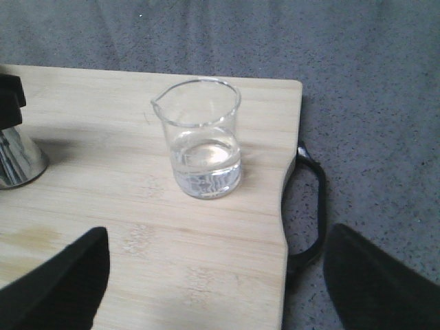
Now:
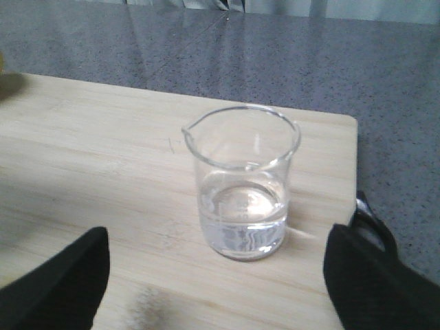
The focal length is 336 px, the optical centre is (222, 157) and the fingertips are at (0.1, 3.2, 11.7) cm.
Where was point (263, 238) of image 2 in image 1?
[222, 181]
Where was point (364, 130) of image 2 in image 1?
[311, 92]
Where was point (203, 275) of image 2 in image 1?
[179, 212]
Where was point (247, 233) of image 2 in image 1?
[210, 178]
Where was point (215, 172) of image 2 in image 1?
[182, 134]
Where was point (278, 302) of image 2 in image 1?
[235, 224]
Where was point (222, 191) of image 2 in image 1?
[189, 149]
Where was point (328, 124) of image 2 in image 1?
[278, 89]
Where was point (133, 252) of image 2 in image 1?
[123, 202]
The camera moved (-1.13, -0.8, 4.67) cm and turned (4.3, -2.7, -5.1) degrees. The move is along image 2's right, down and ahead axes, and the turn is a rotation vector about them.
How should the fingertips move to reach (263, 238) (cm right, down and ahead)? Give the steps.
Match in image 1: (222, 181)
Lens distortion: small
With the camera's turn undone = (222, 181) rotated by (-4.3, 2.7, 5.1) degrees = (235, 207)
Disparity in y = 207 − 238 = -31 px
Pixels from centre = 207 − 157 = 50 px
Depth = (focal length × move down − pixels from centre × move ahead) ÷ disparity = (336 × (-0.8) − 50 × 4.67) ÷ (-31) = (-268.8 − 233.5) ÷ (-31) = -502.3 ÷ (-31) = 16.2 cm
Right of the camera = (x − centre x) × depth ÷ focal length = (263 − 222) × 16.2 ÷ 336 = 2.0 cm
Down from the camera = (y − centre y) × depth ÷ focal length = (238 − 157) × 16.2 ÷ 336 = 3.9 cm
From the fingertips = (right, down, depth) − fingertips = (2.0, 3.9, 16.2) − (0.1, 3.2, 11.7) = (1.9, 0.7, 4.5) cm
Between the fingers? no
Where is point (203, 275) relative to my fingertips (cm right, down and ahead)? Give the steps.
Match in image 1: (179, 212)
Lens distortion: small
With the camera's turn undone = (179, 212) rotated by (-4.3, 2.7, 5.1) degrees = (189, 234)
Disparity in y = 234 − 275 = -41 px
Pixels from centre = 234 − 157 = 77 px
Depth = (focal length × move down − pixels from centre × move ahead) ÷ disparity = (336 × (-0.8) − 77 × 4.67) ÷ (-41) = (-268.8 − 359.59) ÷ (-41) = -628.39 ÷ (-41) = 15.3 cm
Right of the camera = (x − centre x) × depth ÷ focal length = (203 − 222) × 15.3 ÷ 336 = -0.9 cm
Down from the camera = (y − centre y) × depth ÷ focal length = (275 − 157) × 15.3 ÷ 336 = 5.4 cm
From the fingertips = (right, down, depth) − fingertips = (-0.9, 5.4, 15.3) − (0.1, 3.2, 11.7) = (-1.0, 2.2, 3.6) cm
Between the fingers? no
